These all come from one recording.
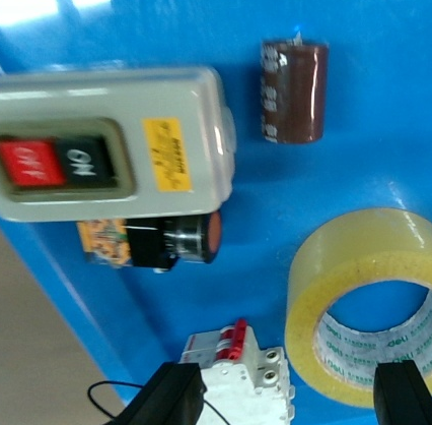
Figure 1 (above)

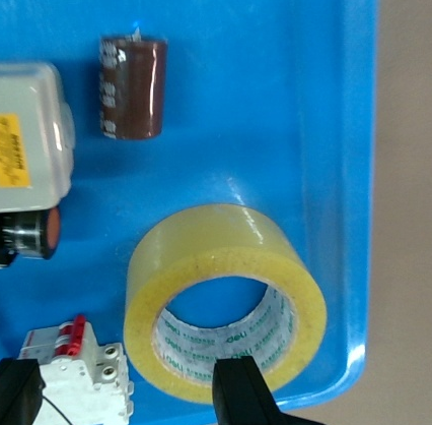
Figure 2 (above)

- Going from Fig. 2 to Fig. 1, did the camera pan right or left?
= left
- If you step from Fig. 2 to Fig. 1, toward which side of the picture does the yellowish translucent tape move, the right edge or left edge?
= right edge
